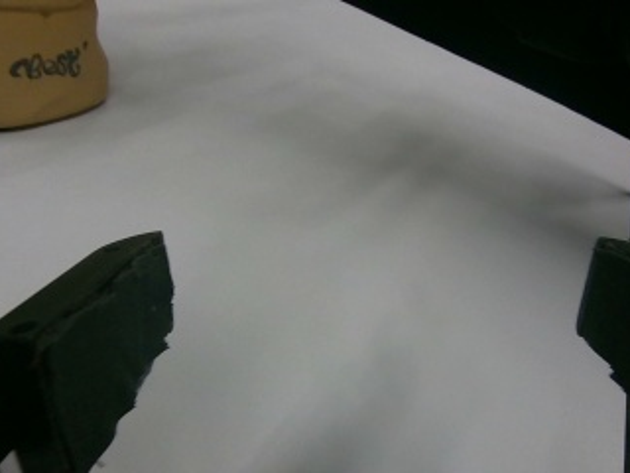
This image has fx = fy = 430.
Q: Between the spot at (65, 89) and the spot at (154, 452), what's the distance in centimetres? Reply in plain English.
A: Roughly 18.5 cm.
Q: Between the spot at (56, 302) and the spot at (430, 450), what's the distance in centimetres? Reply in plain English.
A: Roughly 13.3 cm.
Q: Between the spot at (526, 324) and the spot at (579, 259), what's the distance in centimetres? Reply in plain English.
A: Roughly 8.3 cm.
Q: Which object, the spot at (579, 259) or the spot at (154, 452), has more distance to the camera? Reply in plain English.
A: The spot at (579, 259) is deeper.
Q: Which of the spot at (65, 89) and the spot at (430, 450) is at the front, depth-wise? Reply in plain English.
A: I'd say the spot at (430, 450).
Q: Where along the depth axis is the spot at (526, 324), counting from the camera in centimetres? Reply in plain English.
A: I'd estimate 20.5 cm.
